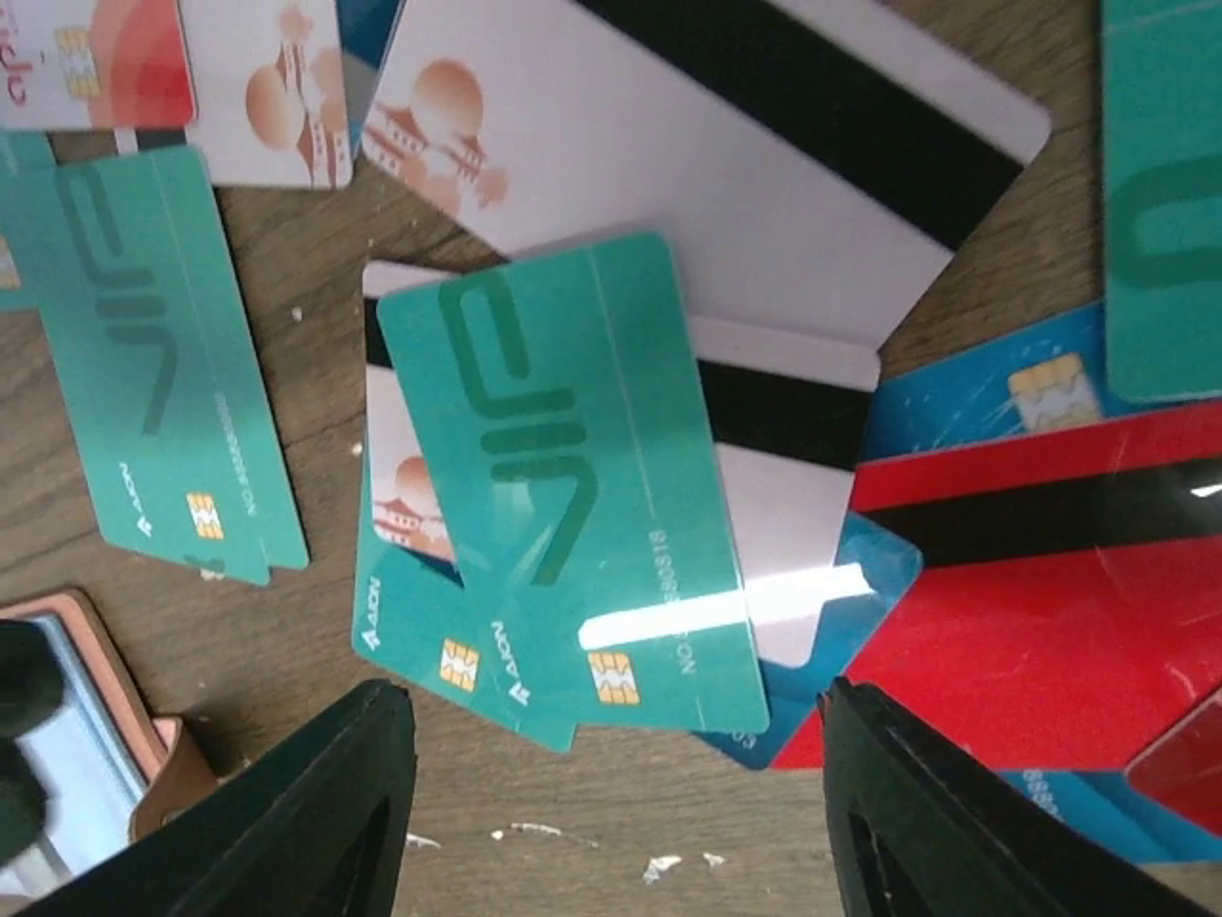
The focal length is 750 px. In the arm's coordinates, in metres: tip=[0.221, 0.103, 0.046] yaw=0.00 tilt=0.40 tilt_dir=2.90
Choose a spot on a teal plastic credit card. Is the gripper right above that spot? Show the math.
Teal plastic credit card: at (117, 239)
Spot straight below the gripper: (696, 601)
Gap right in the image ≈ -0.121 m
Gap up in the image ≈ 0.057 m
Image right, in the arm's axes = (cos(yaw), sin(yaw)) = (cos(0.00), sin(0.00)) = (1.000, 0.000)
Image up, in the arm's axes = (-sin(yaw), cos(yaw)) = (0.000, 1.000)
Move = gap right · image right + gap up · image up = -0.121 · (1.000, 0.000) + 0.057 · (0.000, 1.000) = (-0.121, 0.057) m
New position = tip + move = (0.221, 0.103) + (-0.121, 0.057) = (0.100, 0.160) m
Distance to move = √((-0.121)² + 0.057²) = 0.134 m
Lined up (within 0.02 m)? 0.134 ≥ 0.02, so no
